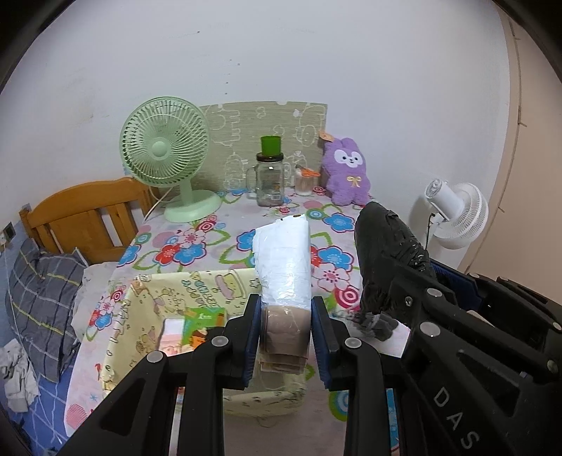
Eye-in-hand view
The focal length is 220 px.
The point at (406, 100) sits 54.3 cm from the camera.
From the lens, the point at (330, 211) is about 57.2 cm away.
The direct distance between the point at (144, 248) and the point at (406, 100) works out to 92.9 cm.
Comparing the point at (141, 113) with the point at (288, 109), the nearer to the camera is the point at (141, 113).
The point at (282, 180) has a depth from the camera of 56.2 cm.
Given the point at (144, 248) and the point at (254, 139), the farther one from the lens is the point at (254, 139).
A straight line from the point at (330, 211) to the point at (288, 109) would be 33.5 cm long.
